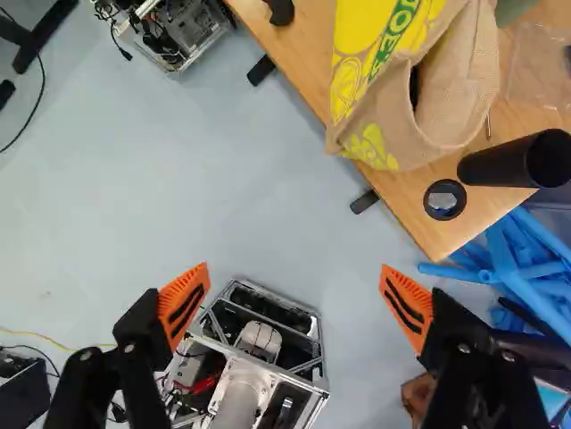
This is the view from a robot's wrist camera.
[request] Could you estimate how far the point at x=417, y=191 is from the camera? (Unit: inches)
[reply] It's 19.3 in away.
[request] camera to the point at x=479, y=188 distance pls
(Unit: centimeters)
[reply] 47.9 cm from the camera.
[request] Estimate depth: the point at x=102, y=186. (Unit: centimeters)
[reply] Roughly 127.2 cm from the viewpoint.
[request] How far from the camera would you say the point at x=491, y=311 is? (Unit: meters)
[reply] I'd estimate 1.245 m.
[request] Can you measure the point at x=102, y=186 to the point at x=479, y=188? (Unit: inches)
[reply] About 69.8 in.
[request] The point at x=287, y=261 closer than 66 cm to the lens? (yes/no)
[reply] No.
